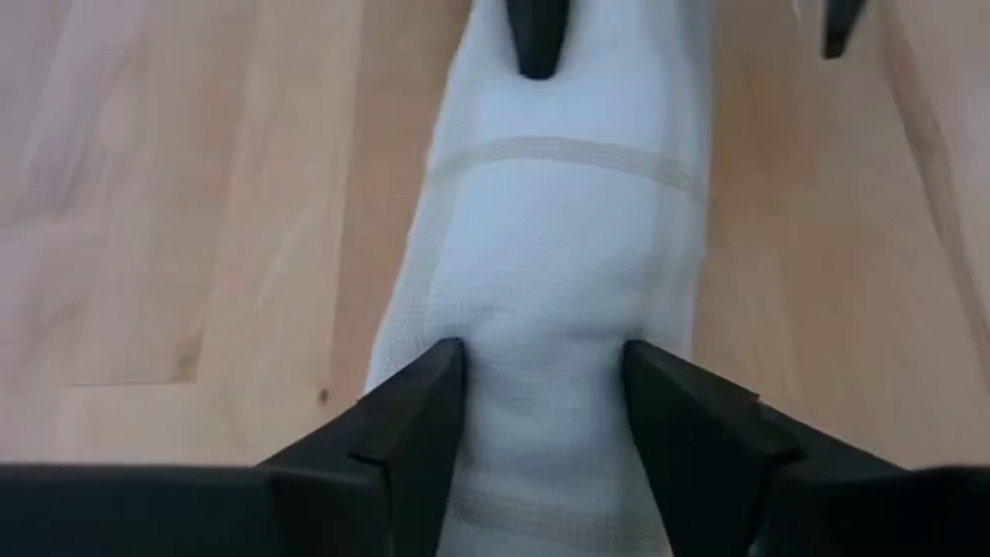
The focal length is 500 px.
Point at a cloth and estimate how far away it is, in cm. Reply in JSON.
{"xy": [554, 249], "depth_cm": 11.3}
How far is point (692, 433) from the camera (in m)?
0.078
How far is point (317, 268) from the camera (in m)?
0.168
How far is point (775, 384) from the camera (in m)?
0.139
